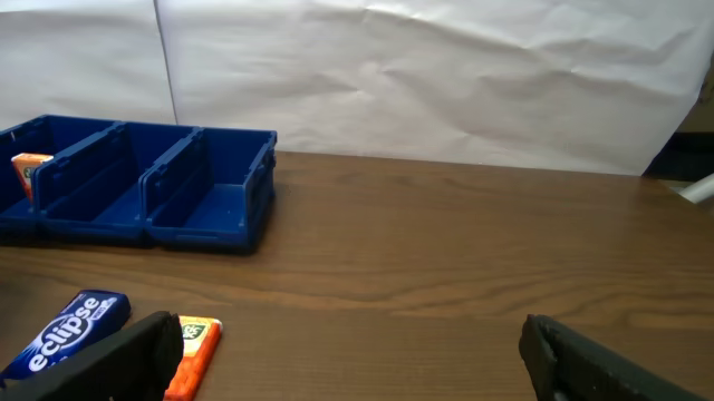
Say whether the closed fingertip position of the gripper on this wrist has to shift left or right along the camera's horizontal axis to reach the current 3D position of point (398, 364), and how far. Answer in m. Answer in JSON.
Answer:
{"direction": "right", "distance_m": 0.032}

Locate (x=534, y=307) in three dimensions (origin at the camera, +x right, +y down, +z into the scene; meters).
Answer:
(0.160, 0.093, 0.323)

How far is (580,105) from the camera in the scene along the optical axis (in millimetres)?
542

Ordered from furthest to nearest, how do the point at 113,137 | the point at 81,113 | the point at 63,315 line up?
the point at 81,113 > the point at 113,137 > the point at 63,315

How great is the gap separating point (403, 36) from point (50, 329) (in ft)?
1.61

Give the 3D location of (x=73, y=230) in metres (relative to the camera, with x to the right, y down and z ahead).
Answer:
(-0.274, 0.025, 0.352)

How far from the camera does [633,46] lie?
50.0 centimetres

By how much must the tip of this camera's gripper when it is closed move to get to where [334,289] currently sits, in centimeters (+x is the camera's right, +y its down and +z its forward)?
(-1.9, 4.7, 23.3)

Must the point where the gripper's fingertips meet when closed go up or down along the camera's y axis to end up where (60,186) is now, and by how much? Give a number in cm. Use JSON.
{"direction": "up", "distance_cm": 4.8}

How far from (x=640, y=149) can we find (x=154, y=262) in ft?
2.30

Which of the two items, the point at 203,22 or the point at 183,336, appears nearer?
the point at 183,336

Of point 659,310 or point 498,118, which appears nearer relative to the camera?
point 659,310

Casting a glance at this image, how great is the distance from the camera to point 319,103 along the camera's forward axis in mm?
553

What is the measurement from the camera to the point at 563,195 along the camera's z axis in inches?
20.37

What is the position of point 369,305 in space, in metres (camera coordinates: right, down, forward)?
(0.013, 0.088, 0.317)

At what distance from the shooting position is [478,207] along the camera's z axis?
0.48 metres

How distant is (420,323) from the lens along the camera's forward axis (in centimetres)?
30.2

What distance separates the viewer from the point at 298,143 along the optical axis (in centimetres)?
58.6

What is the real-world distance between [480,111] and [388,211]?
232mm

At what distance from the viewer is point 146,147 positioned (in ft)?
1.54

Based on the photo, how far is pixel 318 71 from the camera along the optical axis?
0.53 metres

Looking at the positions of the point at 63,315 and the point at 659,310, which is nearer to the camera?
the point at 63,315

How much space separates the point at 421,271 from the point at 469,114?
11.91 inches

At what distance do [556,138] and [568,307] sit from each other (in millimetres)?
337

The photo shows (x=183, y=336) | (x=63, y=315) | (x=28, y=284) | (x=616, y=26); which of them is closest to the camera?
(x=183, y=336)

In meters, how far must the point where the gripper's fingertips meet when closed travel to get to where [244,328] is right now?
0.22

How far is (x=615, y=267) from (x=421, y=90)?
33.4 centimetres
